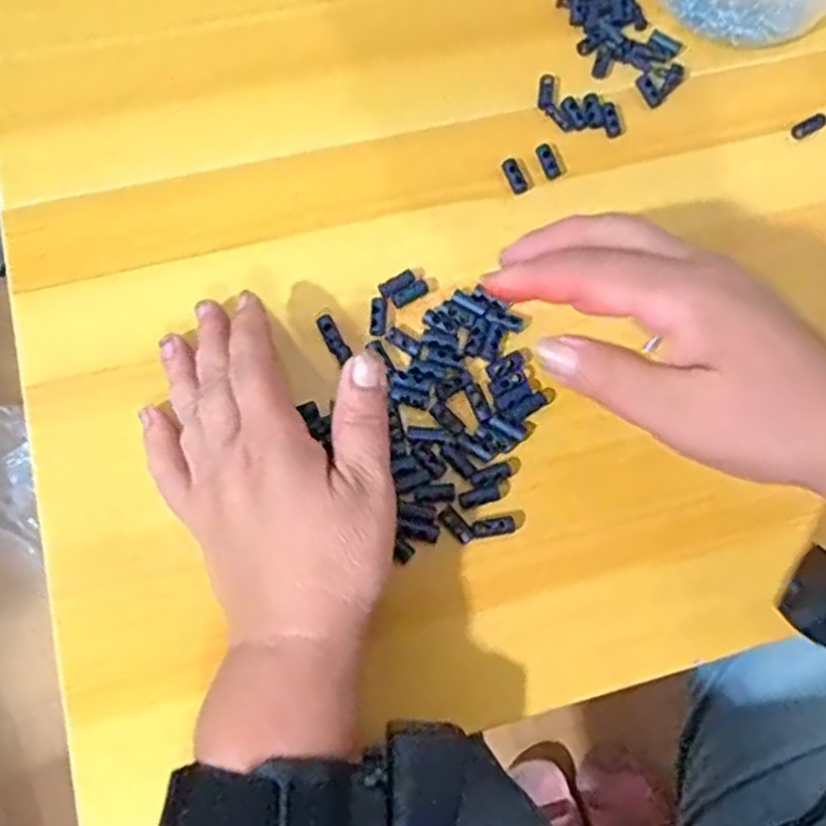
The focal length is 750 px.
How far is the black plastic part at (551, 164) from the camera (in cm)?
39.6
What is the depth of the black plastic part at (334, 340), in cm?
36.1
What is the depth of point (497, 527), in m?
0.34
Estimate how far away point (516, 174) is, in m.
0.39
